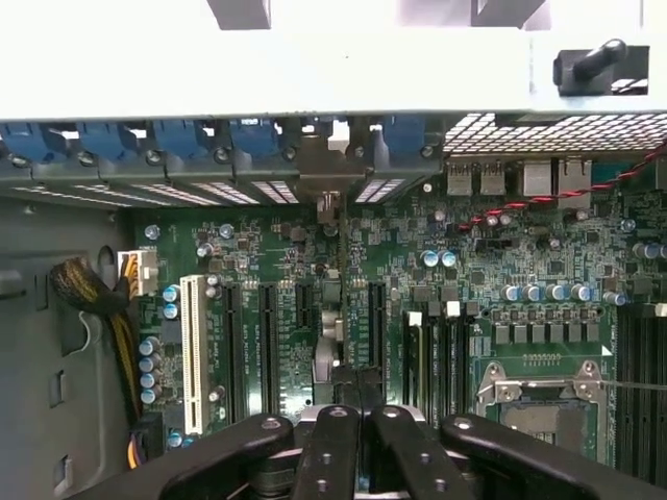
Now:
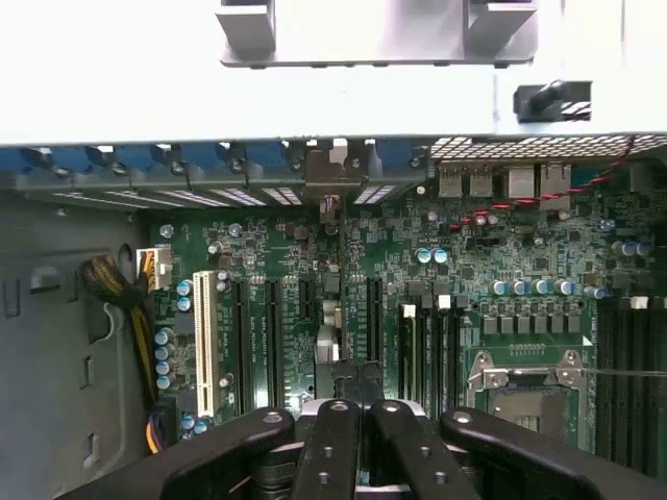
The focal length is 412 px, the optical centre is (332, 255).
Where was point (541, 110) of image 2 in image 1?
[588, 81]
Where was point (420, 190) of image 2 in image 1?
[427, 187]
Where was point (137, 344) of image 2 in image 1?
[119, 355]
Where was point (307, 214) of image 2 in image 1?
[305, 213]
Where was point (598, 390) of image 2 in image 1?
[619, 403]
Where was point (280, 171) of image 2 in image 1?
[272, 161]
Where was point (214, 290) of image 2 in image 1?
[203, 296]
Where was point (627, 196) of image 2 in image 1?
[649, 194]
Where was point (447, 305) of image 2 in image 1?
[456, 312]
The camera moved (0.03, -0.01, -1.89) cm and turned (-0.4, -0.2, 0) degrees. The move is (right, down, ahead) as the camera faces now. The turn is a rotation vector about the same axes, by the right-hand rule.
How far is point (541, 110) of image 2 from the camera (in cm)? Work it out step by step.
Same point in image 1: (588, 81)
Lens distortion: small
With the camera's turn undone = (588, 81) rotated by (0.4, 0.2, 0) degrees = (591, 77)
Parallax in x = 591 - 541 = 50 px
Pixels from centre = 591 - 332 = 259 px
Depth = (focal length * move right - pixels from centre * move ahead) / parallax = (412 * 0.03 - 259 * (-1.89)) / 50 = (12.36 - (-489.51)) / 50 = 501.87 / 50 = 10.0 cm
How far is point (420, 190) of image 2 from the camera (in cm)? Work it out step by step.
Same point in image 1: (427, 187)
Lens distortion: small
With the camera's turn undone = (427, 187) rotated by (0.4, 0.2, 0) degrees = (429, 184)
Parallax in x = 429 - 420 = 9 px, too small to triangulate
Estimated depth ≈ 23.9 cm
